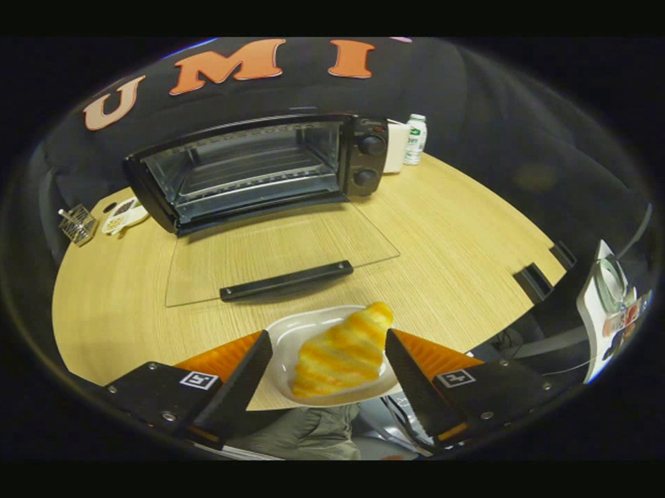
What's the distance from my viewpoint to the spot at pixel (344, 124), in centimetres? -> 26.4
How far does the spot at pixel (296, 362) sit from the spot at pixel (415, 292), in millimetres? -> 170
